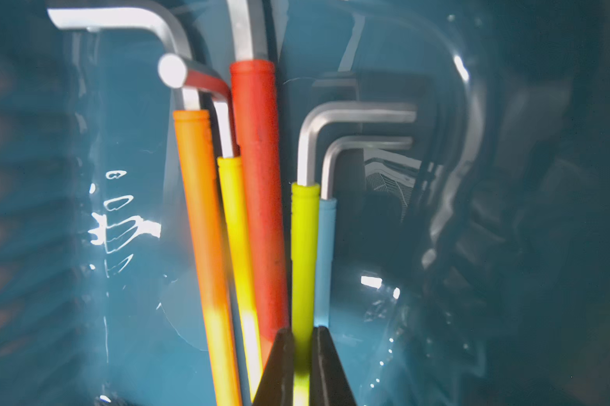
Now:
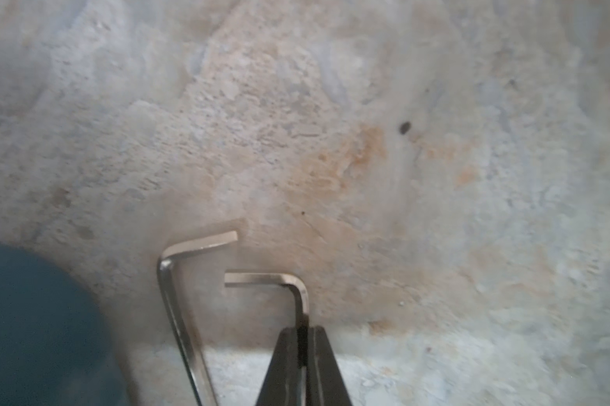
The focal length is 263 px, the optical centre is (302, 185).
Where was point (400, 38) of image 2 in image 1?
out of view
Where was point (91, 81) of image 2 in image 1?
out of view
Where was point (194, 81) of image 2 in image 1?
out of view
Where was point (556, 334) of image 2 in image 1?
out of view
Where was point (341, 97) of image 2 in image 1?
out of view
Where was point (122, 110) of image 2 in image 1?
out of view
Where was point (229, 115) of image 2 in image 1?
out of view
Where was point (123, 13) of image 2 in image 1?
out of view
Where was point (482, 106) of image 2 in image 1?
out of view
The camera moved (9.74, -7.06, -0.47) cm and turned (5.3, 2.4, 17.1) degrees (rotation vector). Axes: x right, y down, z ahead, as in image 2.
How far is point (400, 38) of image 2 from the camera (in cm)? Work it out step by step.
Same point in image 1: out of view, so can't triangulate
Estimated depth ≈ 7.7 cm
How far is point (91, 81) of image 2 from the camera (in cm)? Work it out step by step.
Same point in image 1: out of view, so can't triangulate
Estimated depth ≈ 8.1 cm
